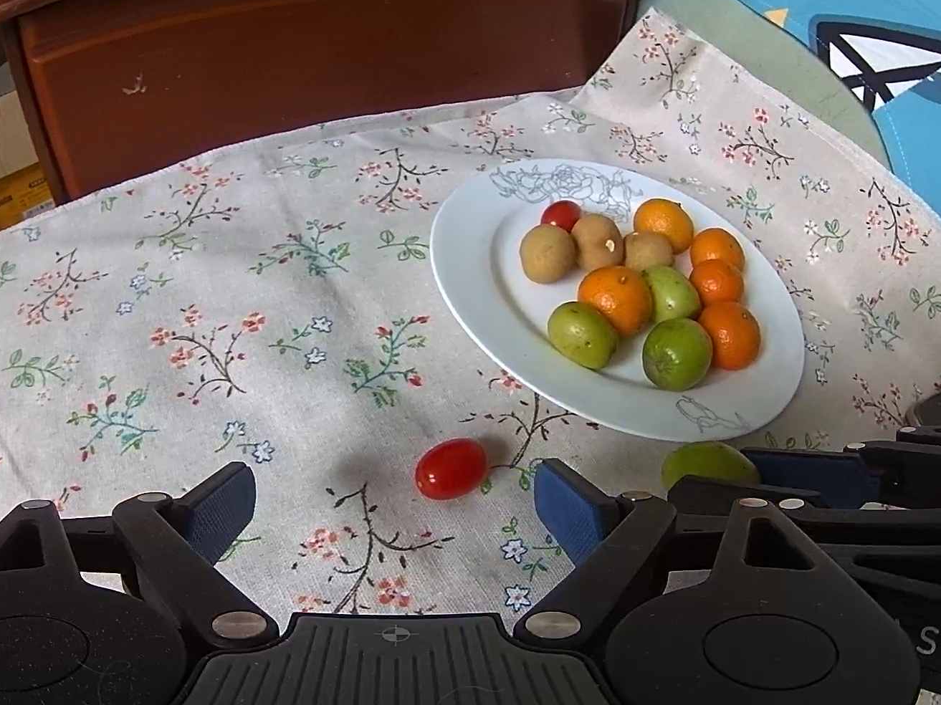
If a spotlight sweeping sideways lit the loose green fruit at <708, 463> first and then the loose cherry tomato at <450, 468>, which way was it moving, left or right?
left
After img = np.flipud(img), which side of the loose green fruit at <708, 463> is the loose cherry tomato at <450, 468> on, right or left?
left
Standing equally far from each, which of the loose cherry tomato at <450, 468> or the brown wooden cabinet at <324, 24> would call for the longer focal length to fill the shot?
the loose cherry tomato
